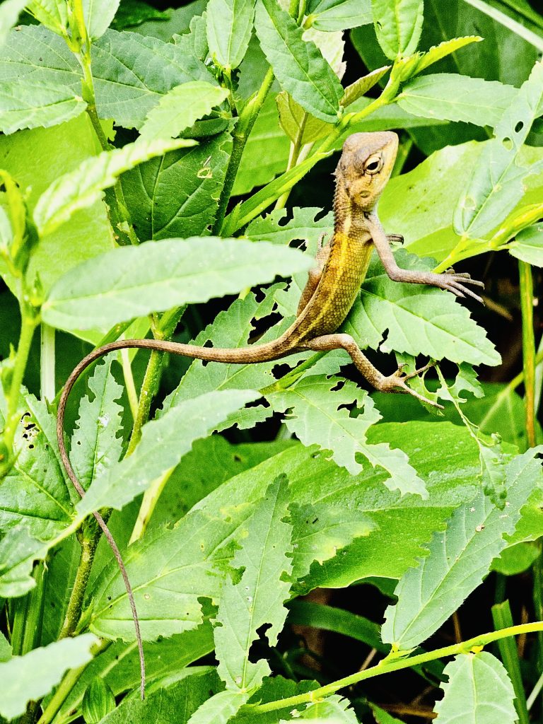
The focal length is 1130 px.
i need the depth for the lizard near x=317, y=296 417mm.
